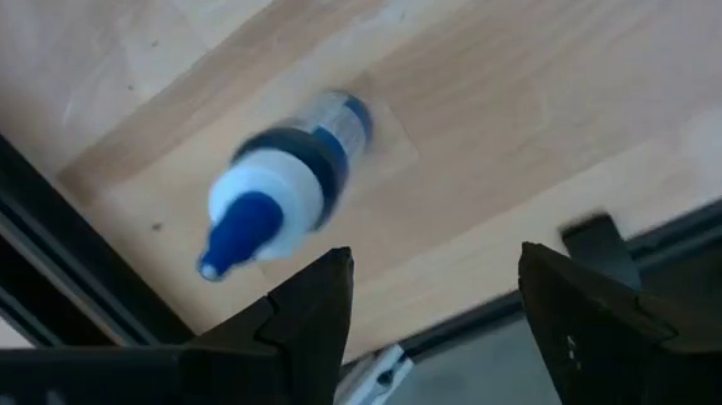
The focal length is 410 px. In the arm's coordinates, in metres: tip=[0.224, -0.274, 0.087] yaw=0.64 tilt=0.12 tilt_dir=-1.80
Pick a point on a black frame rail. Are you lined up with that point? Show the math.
Black frame rail: pixel (66, 255)
Going straight down, the gripper lands at: (435, 144)
Error right in the image ≈ -0.194 m
Error up in the image ≈ -0.059 m
Image right, in the arm's axes = (cos(yaw), sin(yaw)) = (cos(0.64), sin(0.64)) = (0.802, 0.597)
Image up, in the arm's axes = (-sin(yaw), cos(yaw)) = (-0.597, 0.802)
Move = error right × image right + error up × image up = -0.194 × (0.802, 0.597) + (-0.059) × (-0.597, 0.802) = (-0.120, -0.163) m
New position = tip + move = (0.224, -0.274) + (-0.120, -0.163) = (0.104, -0.437) m
Distance to move = √((-0.120)² + (-0.163)²) = 0.202 m
Lined up (within 0.02 m)? 0.202 ≥ 0.02, so no
